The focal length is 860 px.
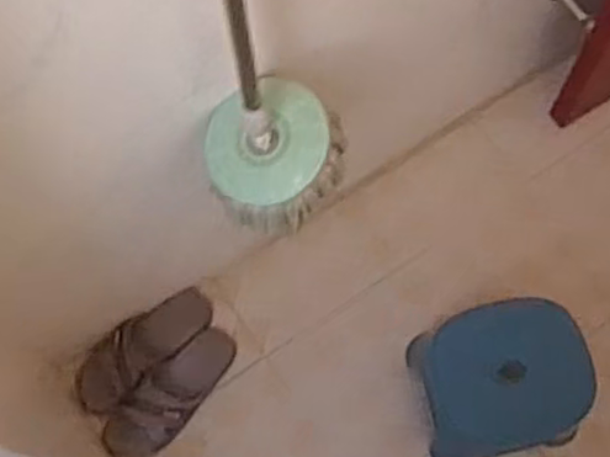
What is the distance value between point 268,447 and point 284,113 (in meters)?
0.710

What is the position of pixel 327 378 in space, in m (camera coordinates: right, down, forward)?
(0.040, 0.269, 1.544)

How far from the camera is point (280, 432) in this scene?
1521 millimetres

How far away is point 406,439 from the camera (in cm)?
151.0

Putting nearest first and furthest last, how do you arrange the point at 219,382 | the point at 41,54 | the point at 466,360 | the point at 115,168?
the point at 41,54, the point at 115,168, the point at 466,360, the point at 219,382

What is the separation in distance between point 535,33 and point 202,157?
2.552ft

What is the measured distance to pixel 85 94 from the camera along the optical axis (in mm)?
902

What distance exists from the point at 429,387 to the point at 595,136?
60.9cm

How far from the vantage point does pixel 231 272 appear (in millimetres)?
1555

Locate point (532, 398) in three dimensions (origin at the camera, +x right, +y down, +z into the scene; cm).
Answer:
(36.3, 27.0, 135.8)

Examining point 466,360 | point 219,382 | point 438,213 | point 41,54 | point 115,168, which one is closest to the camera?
point 41,54

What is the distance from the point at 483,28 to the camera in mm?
1550

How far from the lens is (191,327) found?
5.017 ft

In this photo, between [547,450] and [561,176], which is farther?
[561,176]

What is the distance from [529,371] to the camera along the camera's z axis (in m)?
1.347

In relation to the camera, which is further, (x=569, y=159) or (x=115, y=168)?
(x=569, y=159)

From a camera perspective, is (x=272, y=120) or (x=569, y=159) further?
(x=569, y=159)

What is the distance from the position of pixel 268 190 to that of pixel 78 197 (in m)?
0.223

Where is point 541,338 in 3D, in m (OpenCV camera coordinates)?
(0.368, 0.170, 1.324)

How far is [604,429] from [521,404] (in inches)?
7.31

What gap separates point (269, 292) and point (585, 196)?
0.642m

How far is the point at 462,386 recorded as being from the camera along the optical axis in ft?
4.567

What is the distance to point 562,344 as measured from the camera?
1316 mm
